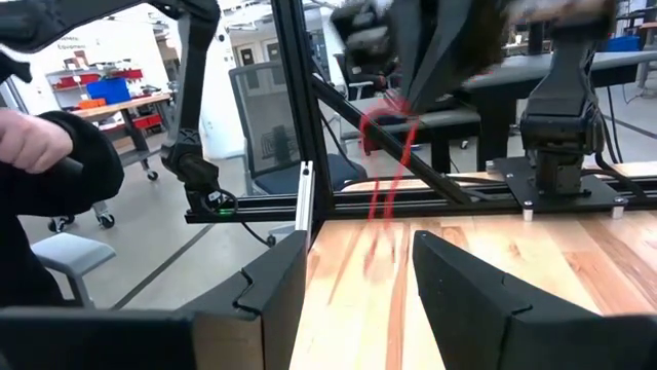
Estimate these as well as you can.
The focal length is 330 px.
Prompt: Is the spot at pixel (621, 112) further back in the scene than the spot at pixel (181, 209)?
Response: yes

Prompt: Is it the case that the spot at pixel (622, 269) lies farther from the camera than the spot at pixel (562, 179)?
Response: no

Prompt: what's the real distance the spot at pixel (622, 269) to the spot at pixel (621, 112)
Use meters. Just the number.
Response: 4.68

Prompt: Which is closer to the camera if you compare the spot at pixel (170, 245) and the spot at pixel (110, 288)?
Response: spot at pixel (110, 288)

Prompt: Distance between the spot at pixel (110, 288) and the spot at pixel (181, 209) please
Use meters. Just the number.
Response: 1.13

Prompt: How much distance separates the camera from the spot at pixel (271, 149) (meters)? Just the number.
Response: 1.98

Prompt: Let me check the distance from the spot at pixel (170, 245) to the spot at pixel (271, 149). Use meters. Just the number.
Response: 1.16

